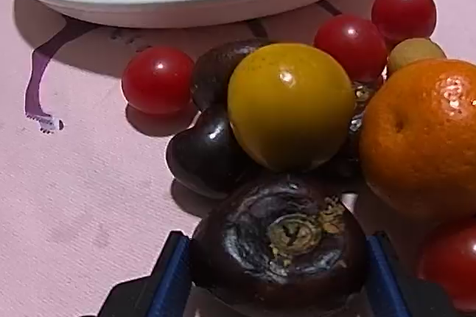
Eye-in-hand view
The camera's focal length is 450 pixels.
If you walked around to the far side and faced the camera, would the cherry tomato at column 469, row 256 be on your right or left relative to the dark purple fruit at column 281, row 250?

left

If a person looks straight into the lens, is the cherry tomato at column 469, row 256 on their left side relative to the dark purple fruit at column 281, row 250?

yes

